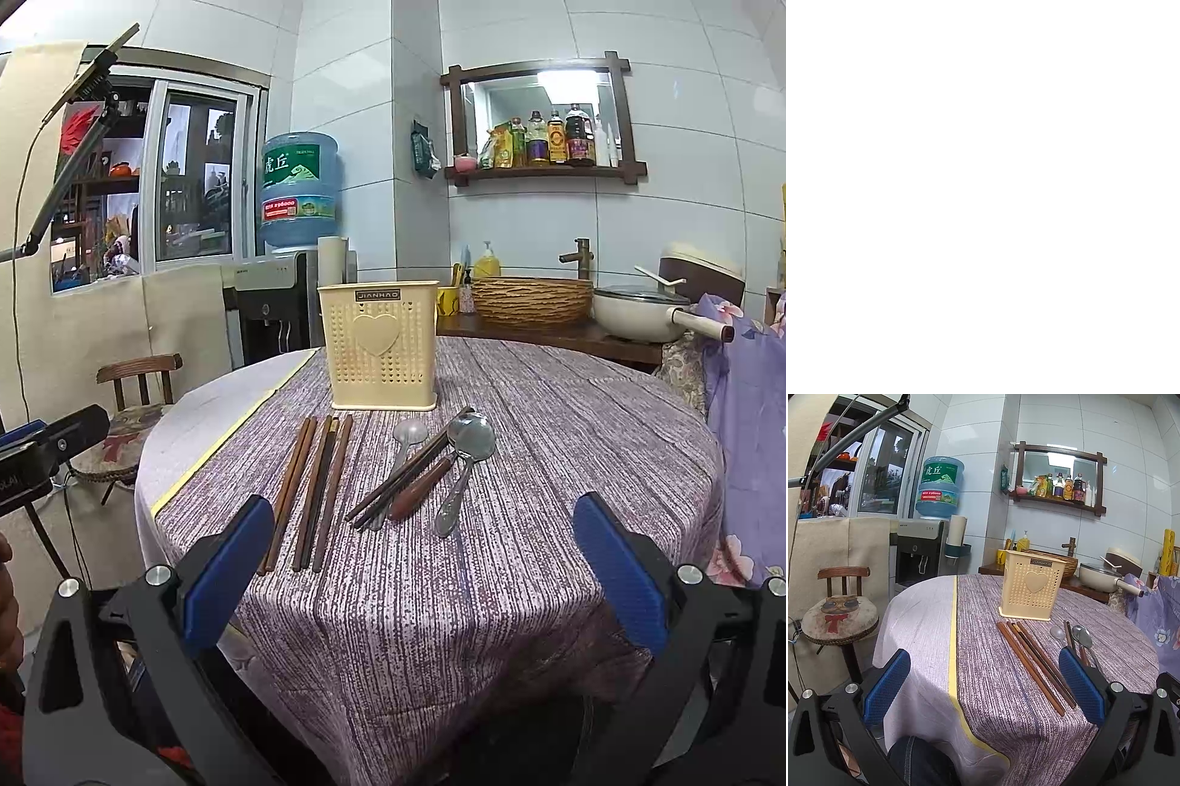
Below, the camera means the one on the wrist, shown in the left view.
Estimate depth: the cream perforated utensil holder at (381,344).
Depth: 435 mm.
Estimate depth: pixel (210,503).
Depth: 275 mm.
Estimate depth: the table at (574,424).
Depth: 385 mm.
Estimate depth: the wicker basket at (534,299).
Depth: 905 mm.
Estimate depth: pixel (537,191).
Depth: 1156 mm.
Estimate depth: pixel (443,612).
Depth: 172 mm.
